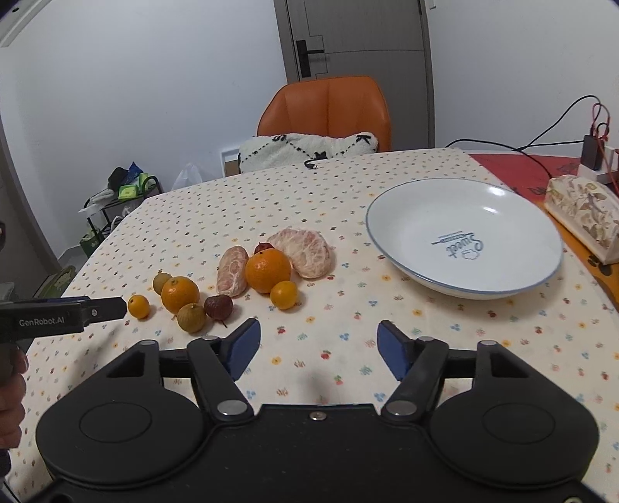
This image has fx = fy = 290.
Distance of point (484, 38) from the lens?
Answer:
80.6cm.
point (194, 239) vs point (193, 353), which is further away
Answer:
Point (194, 239), I'd say.
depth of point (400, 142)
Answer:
Around 170.0cm.
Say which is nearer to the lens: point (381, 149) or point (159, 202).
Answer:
Point (159, 202) is in front.
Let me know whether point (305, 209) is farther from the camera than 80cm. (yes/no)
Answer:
No
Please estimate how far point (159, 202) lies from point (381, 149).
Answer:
I get 63.5cm.
